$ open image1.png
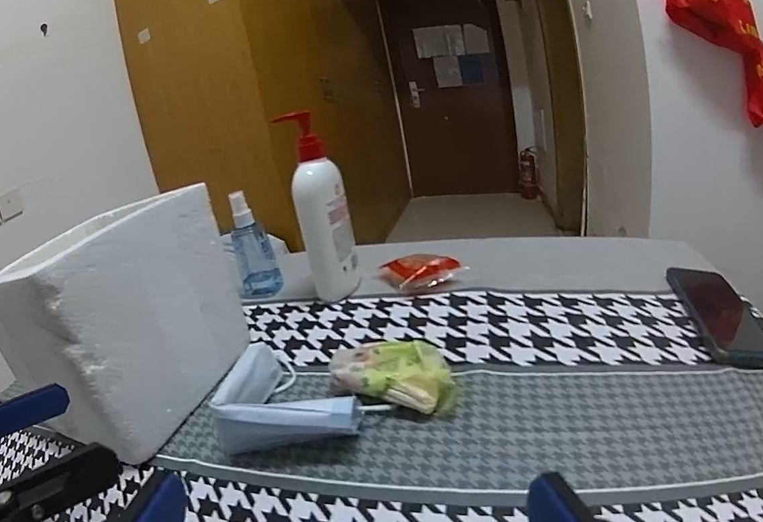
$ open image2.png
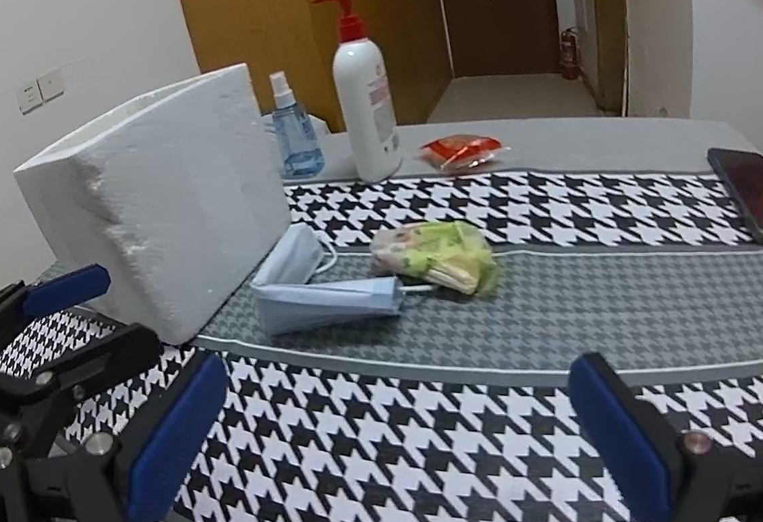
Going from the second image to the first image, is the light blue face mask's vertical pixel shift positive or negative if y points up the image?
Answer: Negative.
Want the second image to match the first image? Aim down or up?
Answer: Up.
